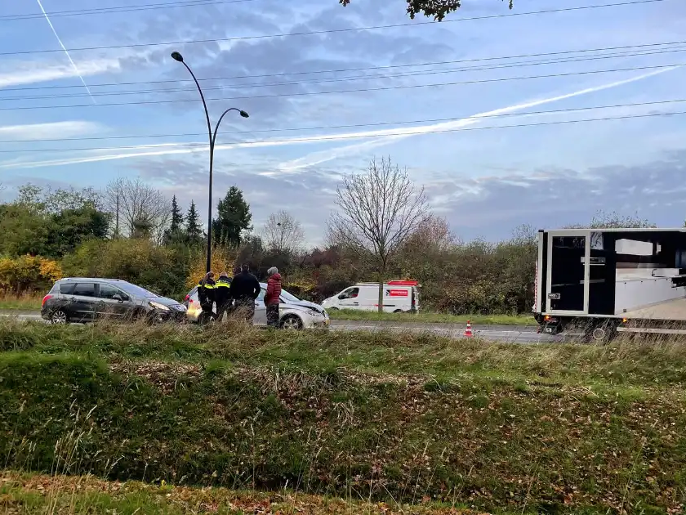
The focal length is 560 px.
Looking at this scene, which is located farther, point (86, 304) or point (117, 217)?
point (117, 217)

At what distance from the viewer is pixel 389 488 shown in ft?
20.4

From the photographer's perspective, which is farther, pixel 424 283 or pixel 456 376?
pixel 424 283

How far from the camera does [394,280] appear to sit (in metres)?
29.6

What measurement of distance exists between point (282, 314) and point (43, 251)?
78.0ft

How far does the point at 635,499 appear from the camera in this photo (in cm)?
588

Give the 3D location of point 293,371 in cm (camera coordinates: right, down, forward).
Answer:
(-67, 154, 761)

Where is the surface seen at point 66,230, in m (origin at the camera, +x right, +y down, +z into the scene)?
(-16.70, -1.64, 33.83)

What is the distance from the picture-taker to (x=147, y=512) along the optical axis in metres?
5.07

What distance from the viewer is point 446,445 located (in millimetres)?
6477

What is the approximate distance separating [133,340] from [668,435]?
25.2ft

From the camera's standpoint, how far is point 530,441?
256 inches

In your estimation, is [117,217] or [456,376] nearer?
[456,376]

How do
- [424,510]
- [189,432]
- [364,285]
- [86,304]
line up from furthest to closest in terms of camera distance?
[364,285] > [86,304] > [189,432] > [424,510]

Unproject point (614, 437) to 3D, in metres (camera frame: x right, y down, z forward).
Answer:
(3.09, 2.05, 6.44)

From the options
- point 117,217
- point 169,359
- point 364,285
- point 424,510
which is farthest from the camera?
point 117,217

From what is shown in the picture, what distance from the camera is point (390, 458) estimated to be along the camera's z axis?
21.1 ft

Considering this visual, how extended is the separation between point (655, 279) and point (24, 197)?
36500 millimetres

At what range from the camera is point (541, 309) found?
1393 cm

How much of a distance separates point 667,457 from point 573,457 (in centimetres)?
100

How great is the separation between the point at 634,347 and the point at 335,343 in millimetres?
5020

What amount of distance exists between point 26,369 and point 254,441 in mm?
3354

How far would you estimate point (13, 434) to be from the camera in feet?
22.2
